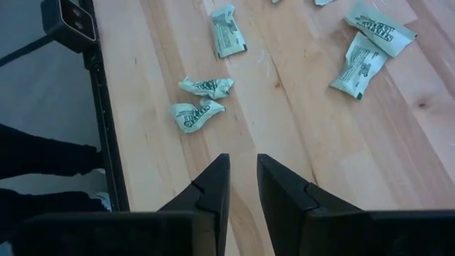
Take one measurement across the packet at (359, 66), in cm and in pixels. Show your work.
True size ≈ 2.6 cm
Edge pixels: (346, 59), (373, 75)
Apparent size = √((373 - 346)² + (75 - 59)²) = 31 px
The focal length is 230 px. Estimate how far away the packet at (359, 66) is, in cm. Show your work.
Depth = focal length × true size / apparent size = 230 × 2.6 / 31 = 19.3 cm
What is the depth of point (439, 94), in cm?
18.9
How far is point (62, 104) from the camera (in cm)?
128.4
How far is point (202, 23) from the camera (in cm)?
26.0
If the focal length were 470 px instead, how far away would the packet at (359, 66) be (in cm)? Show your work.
Depth = focal length × true size / apparent size = 470 × 2.6 / 31 = 39.4 cm
